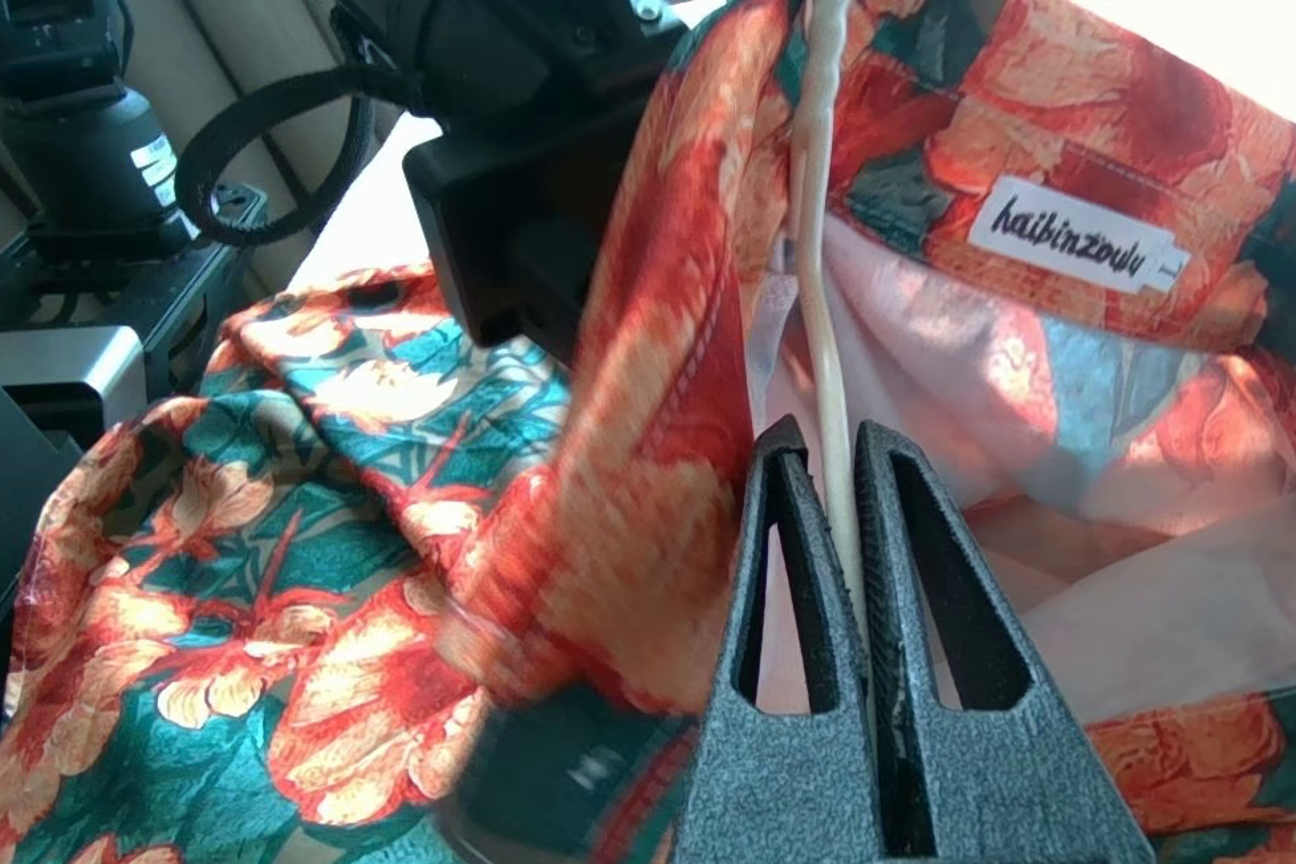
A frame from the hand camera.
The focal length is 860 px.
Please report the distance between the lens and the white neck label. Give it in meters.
0.166 meters

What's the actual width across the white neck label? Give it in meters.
0.014 meters

